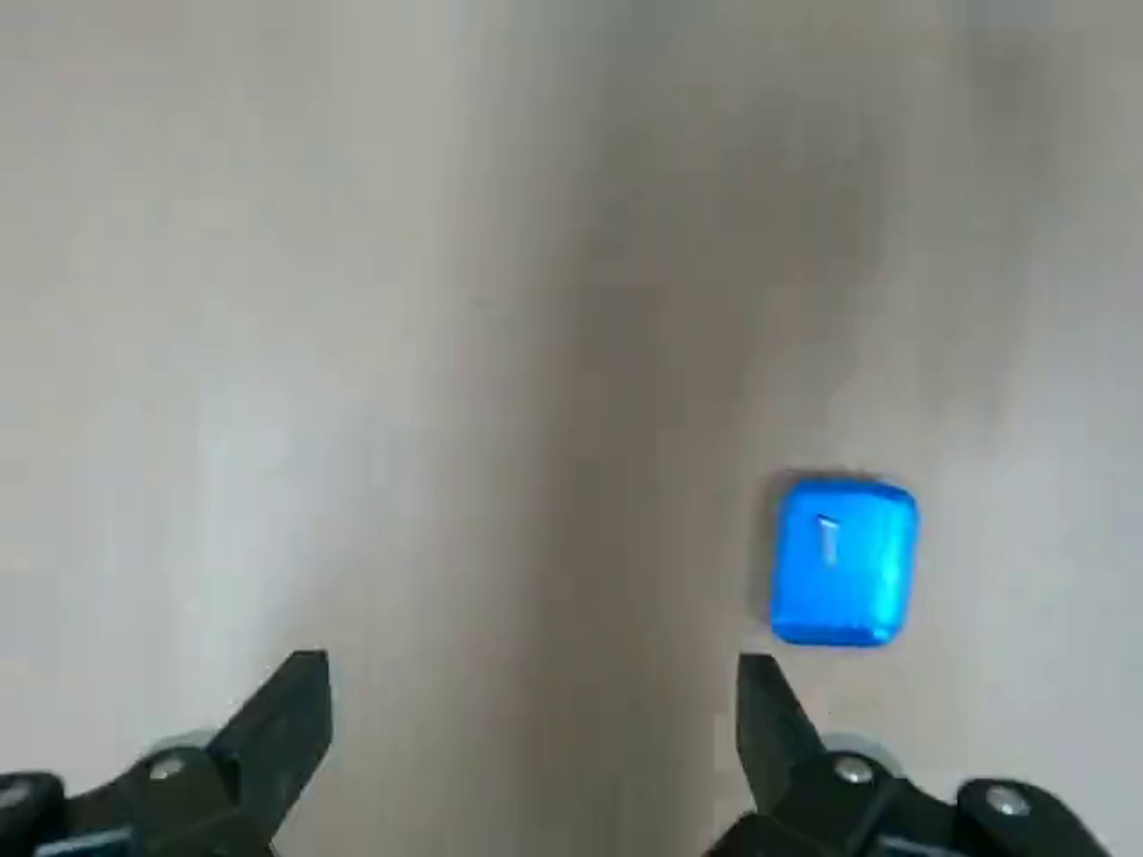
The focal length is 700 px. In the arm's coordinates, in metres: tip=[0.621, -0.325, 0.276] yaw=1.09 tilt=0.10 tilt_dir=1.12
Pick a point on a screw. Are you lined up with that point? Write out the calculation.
Screw: at (1002, 798)
Where the gripper would land: (525, 464)
Error right in the picture ≈ 0.058 m
Error up in the picture ≈ 0.012 m, ignoring height (the point only appears below the landing spot because of the viewpoint)
Picture right, in the arm's axes = (cos(yaw), sin(yaw)) = (cos(1.09), sin(1.09)) = (0.462, 0.887)
Picture up, in the arm's axes = (-sin(yaw), cos(yaw)) = (-0.887, 0.462)
Move = error right · picture right + error up · picture up = 0.058 · (0.462, 0.887) + 0.012 · (-0.887, 0.462) = (0.016, 0.057) m
New position = tip + move = (0.621, -0.325) + (0.016, 0.057) = (0.637, -0.268) m
Length of the move = √(0.016² + 0.057²) = 0.059 m
Lined up (within 0.02 m)? 0.059 ≥ 0.02, so no
